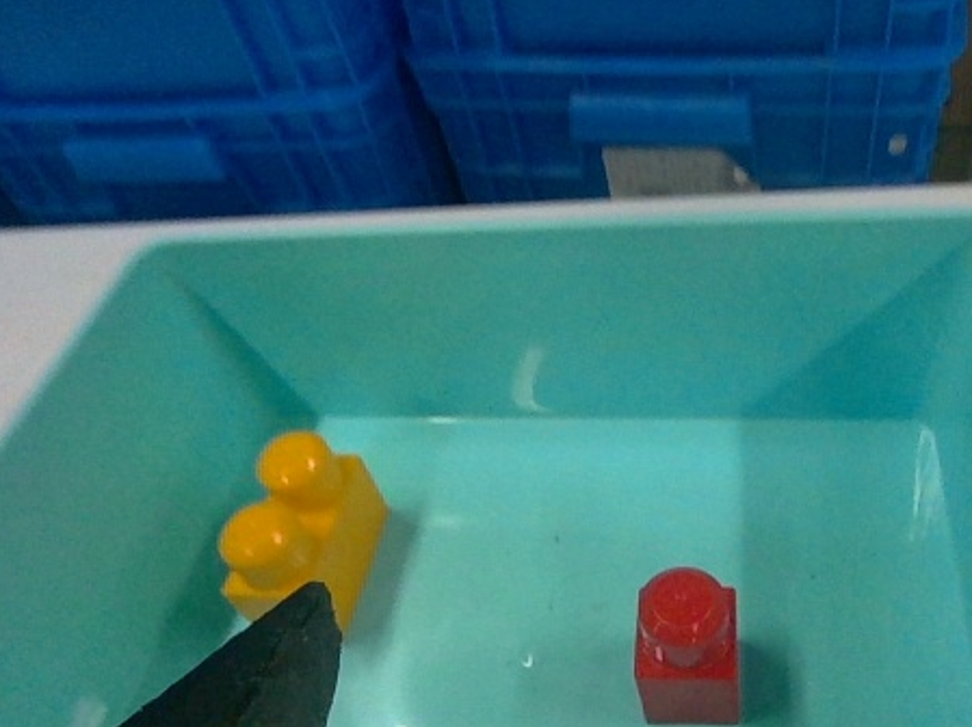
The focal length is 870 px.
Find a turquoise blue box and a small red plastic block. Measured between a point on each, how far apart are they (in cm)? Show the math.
Turquoise blue box: pixel (808, 407), depth ≈ 34.4 cm
Small red plastic block: pixel (689, 619), depth ≈ 24.2 cm
Gap in the image plane ≈ 8.3 cm
Depth gap = 34.4 - 24.2 = 10.2 cm
Total distance = √(gap in the image plane² + depth gap²) = √(8.3² + 10.2²) = 13.2 cm
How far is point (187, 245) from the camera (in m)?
0.317
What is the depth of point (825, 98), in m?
0.471
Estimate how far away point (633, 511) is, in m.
0.333
